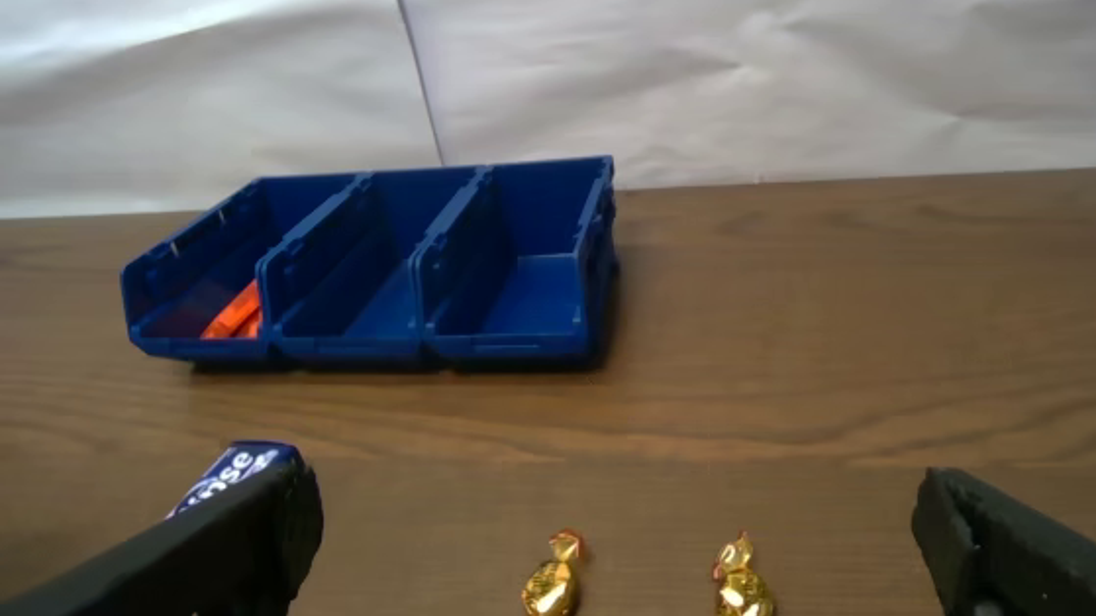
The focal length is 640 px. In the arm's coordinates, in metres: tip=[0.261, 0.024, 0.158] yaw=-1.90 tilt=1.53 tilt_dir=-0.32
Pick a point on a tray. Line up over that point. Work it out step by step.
Tray: pixel (514, 314)
Going straight down, the gripper lands: below the image
Gap right in the image ~ -0.102 m
Gap up in the image ~ 0.297 m
Image right, in the arm's axes = (cos(yaw), sin(yaw)) = (cos(-1.90), sin(-1.90)) = (-0.323, -0.946)
Image up, in the arm's axes = (-sin(yaw), cos(yaw)) = (0.946, -0.323)
Move = gap right * image right + gap up * image up = -0.102 * (-0.323, -0.946) + 0.297 * (0.946, -0.323) = (0.314, 0.001) m
Goal = tip + move = (0.261, 0.024) + (0.314, 0.001) = (0.575, 0.025) m
Distance to move = sqrt(0.314**2 + 0.001**2) = 0.314 m
Lined up already (within 0.02 m)? 0.314 >= 0.02, so no
